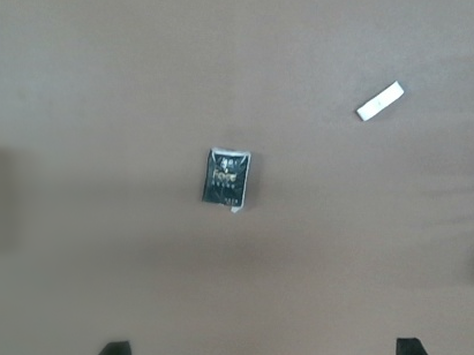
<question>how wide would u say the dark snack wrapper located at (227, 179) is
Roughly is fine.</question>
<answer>5 centimetres.</answer>
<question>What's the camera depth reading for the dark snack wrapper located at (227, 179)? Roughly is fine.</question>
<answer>60 centimetres.</answer>
